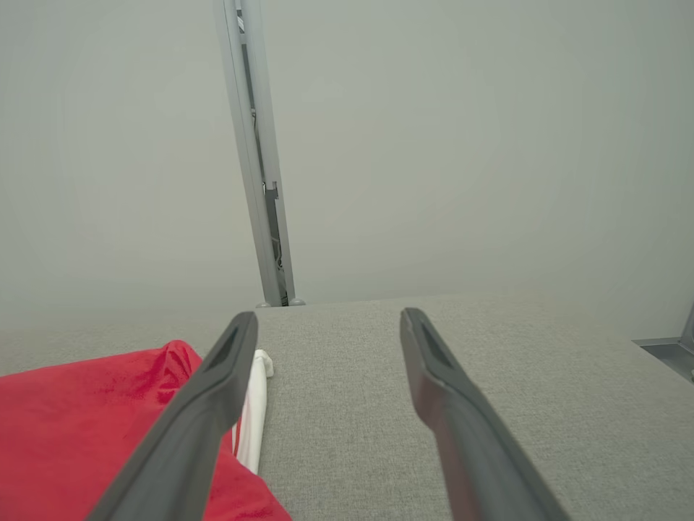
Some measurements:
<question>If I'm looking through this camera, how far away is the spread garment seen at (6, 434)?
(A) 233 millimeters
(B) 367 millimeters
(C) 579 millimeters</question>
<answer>A</answer>
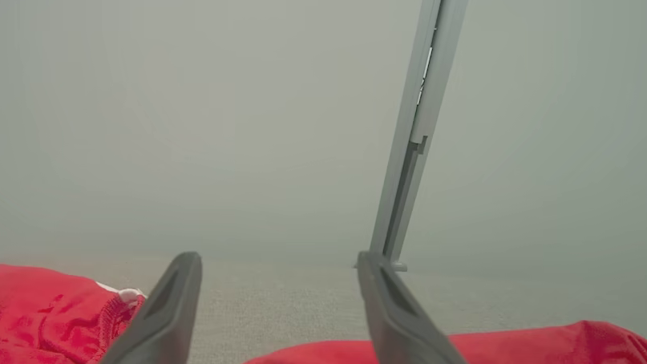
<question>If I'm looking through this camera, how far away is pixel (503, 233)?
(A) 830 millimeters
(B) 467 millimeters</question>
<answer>A</answer>
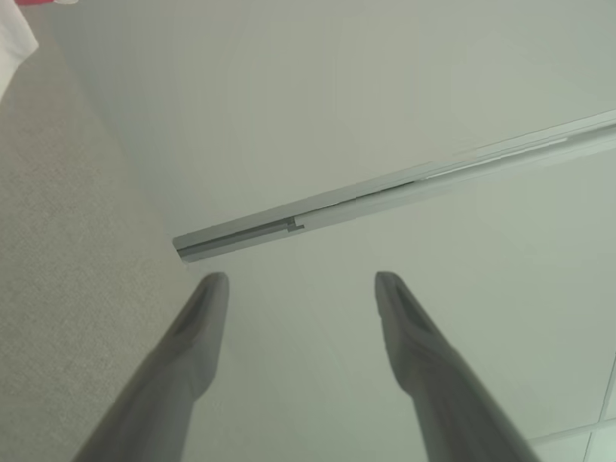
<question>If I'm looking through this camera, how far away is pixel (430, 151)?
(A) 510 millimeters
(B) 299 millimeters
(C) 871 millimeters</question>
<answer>A</answer>
